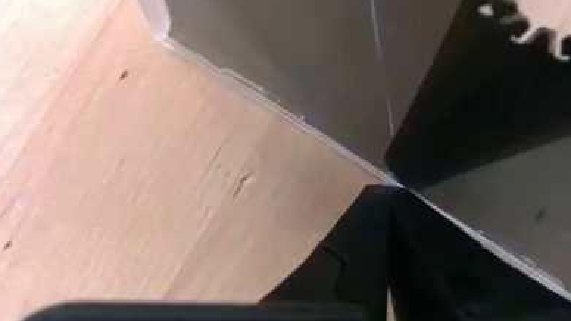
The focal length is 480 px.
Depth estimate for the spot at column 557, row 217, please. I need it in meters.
0.080 meters.
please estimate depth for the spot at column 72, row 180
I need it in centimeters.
10.1 centimeters.
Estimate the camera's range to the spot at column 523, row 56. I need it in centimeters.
5.8 centimeters.
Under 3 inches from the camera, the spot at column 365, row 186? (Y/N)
N.
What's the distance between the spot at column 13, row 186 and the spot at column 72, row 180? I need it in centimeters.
1.2 centimeters.
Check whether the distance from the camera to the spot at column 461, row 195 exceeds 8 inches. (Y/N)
N.
